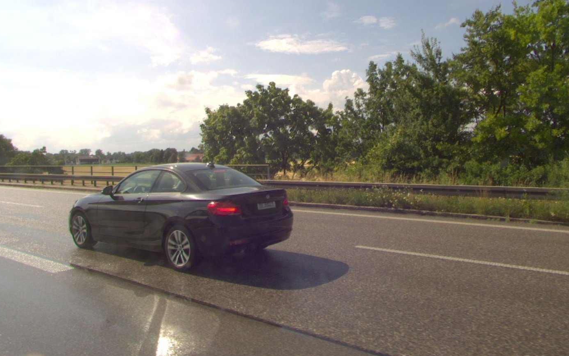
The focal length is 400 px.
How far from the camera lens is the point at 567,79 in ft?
43.0

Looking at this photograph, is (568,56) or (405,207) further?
(568,56)

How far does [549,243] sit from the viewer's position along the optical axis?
7.33 metres

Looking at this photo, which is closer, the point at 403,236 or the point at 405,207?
the point at 403,236

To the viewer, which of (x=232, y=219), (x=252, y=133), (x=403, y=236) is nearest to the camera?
(x=232, y=219)

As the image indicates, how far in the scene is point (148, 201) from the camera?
19.4 ft

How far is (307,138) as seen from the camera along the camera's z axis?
2483cm

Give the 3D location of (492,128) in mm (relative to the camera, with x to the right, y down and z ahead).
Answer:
(7590, -1739, 14666)

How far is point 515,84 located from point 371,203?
23.6 ft

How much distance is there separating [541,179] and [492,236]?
21.3ft

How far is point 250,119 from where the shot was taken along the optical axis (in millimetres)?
25782

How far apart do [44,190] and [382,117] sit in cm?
1813

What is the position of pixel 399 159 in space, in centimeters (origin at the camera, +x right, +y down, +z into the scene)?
(473, -73, 1649)

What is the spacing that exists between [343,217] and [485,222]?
11.2ft

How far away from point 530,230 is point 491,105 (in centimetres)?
758

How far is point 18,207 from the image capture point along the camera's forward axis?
13.5 metres

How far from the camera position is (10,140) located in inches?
2186

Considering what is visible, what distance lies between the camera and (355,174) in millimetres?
17433

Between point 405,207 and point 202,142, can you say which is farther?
point 202,142

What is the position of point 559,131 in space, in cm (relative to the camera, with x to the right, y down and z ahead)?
(895, -144, 1307)

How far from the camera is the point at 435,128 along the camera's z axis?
15562 mm

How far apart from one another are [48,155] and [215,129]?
1454 inches

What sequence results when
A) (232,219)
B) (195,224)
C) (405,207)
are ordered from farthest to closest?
(405,207), (195,224), (232,219)
